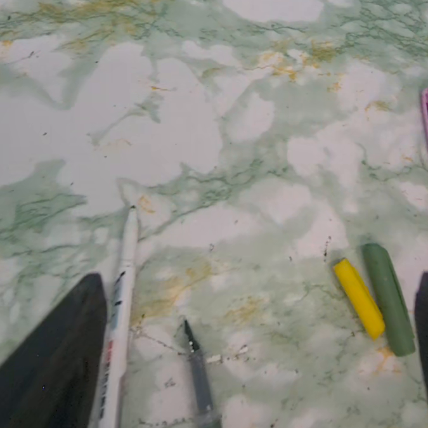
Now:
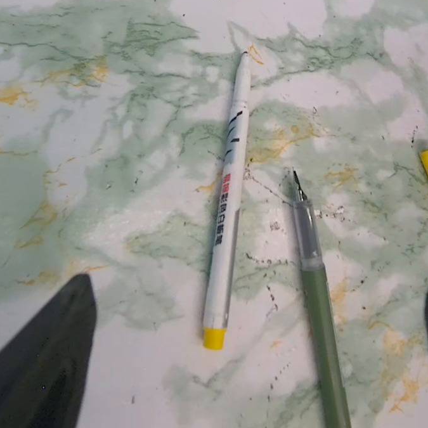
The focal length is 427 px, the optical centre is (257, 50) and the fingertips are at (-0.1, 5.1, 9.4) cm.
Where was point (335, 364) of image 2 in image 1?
out of view
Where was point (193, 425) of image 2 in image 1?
out of view
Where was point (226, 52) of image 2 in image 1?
[115, 210]
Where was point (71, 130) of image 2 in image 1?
out of view
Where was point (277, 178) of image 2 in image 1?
[171, 329]
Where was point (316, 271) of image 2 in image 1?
[210, 427]
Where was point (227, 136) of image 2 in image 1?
[113, 298]
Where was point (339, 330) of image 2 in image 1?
out of view
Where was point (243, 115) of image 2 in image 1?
[127, 274]
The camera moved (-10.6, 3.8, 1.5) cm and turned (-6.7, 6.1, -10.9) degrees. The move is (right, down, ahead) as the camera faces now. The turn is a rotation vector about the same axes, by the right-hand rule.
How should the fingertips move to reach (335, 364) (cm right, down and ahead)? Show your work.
Same point in image 1: out of view, so can't triangulate
Depth by eye ≈ 19.9 cm
Right of the camera ≈ 3.6 cm
Down from the camera ≈ 13.8 cm
Offset = (right, down, depth) − fingertips = (3.6, 13.8, 19.9) − (-0.1, 5.1, 9.4) = (3.7, 8.7, 10.5) cm
Between the fingers? no
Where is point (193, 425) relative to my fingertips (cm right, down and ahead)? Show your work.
Same point in image 1: out of view, so can't triangulate
Depth by eye ≈ 17.7 cm
Right of the camera ≈ -2.7 cm
Down from the camera ≈ 14.6 cm
Offset = (right, down, depth) − fingertips = (-2.7, 14.6, 17.7) − (-0.1, 5.1, 9.4) = (-2.6, 9.5, 8.3) cm
Between the fingers? no
